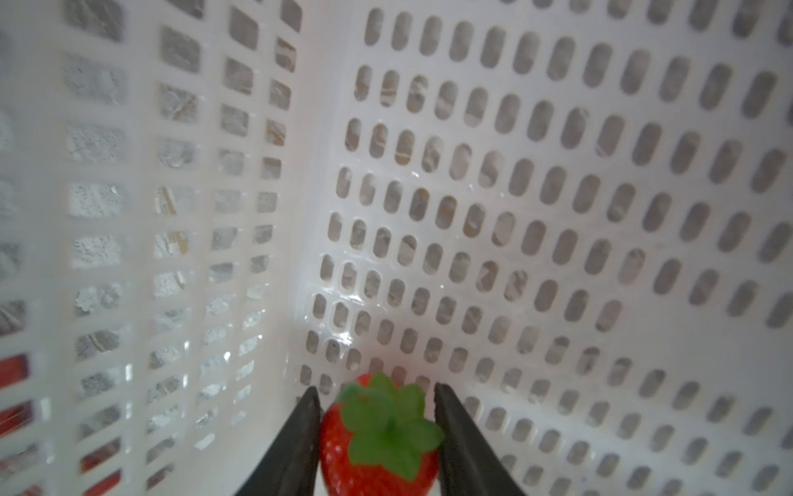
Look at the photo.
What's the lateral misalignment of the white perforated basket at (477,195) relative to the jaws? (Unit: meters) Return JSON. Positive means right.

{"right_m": 0.032}

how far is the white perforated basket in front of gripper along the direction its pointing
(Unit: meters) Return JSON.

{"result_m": 0.030}

